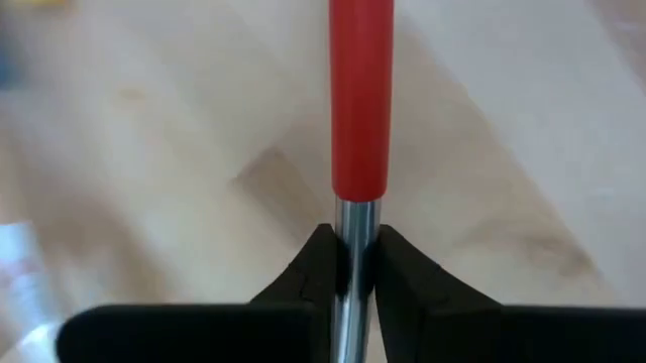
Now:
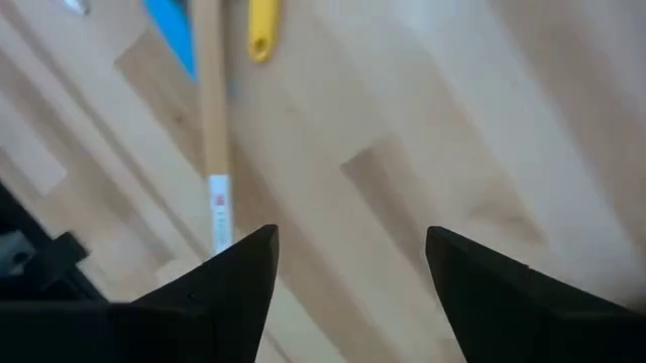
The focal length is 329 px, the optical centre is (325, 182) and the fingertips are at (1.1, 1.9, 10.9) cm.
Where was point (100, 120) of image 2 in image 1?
out of view
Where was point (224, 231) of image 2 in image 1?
[43, 313]
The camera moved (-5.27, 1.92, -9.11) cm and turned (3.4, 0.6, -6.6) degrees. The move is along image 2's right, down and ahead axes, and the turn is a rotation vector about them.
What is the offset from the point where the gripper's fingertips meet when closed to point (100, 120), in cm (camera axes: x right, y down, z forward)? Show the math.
Same point in image 1: out of view, so can't triangulate
Depth by eye ≈ 24.2 cm
Right of the camera ≈ -16.8 cm
Down from the camera ≈ -4.6 cm
From the fingertips = (right, down, depth) - fingertips = (-16.8, -4.6, 24.2) - (1.1, 1.9, 10.9) = (-17.9, -6.5, 13.3) cm
Between the fingers? no
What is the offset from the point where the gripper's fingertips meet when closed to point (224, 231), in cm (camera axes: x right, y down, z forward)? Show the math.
Same point in image 1: (43, 313)
Lens distortion: small
Without the rotation = (43, 313) rotated by (-3.4, -0.6, 6.6) degrees = (16, 303)
Disparity in x = 16 - 224 = -208 px
Pixels from centre = 16 - 325 = -309 px
Depth = (focal length * move right - pixels from centre * move ahead) / disparity = (329 * (-5.27) - (-309) * (-9.11)) / (-208) = (-1733.83 - 2814.99) / (-208) = -4548.82 / (-208) = 21.9 cm
Right of the camera = (x - centre x) * depth / focal length = (224 - 325) * 21.9 / 329 = -6.7 cm
Down from the camera = (y - centre y) * depth / focal length = (231 - 182) * 21.9 / 329 = 3.3 cm
From the fingertips = (right, down, depth) - fingertips = (-6.7, 3.3, 21.9) - (1.1, 1.9, 10.9) = (-7.8, 1.4, 11.0) cm
Between the fingers? no
